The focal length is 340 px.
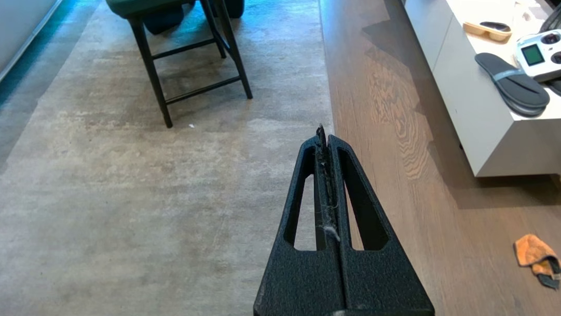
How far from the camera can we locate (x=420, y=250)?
1.135m

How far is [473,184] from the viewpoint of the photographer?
127.7 cm

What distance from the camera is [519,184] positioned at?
1262 mm

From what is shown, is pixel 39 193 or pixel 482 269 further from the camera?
pixel 39 193

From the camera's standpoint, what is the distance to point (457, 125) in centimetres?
129.9

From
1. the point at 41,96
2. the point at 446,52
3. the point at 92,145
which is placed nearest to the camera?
the point at 446,52

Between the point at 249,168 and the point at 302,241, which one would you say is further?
the point at 249,168

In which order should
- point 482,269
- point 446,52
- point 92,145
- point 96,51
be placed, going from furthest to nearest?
1. point 96,51
2. point 92,145
3. point 446,52
4. point 482,269

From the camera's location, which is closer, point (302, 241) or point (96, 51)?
point (302, 241)

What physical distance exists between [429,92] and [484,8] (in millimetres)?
467

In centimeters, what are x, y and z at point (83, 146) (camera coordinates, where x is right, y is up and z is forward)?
(-87.7, 4.8, 154.7)

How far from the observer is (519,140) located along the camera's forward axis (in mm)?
1006

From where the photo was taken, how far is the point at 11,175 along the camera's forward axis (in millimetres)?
1477

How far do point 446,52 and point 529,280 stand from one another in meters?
0.909

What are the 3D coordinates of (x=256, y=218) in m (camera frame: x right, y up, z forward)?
(-0.088, -0.227, 1.262)

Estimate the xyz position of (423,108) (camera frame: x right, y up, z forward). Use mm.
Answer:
(666, 227, 1539)

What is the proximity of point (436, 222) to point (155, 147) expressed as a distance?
3.899 ft

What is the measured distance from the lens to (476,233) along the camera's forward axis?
1154 mm

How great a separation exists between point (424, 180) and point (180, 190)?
0.972 meters

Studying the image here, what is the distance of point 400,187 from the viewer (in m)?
1.292

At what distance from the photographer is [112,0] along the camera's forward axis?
43.41 inches

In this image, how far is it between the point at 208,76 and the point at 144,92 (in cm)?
33.2

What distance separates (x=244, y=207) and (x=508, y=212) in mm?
984
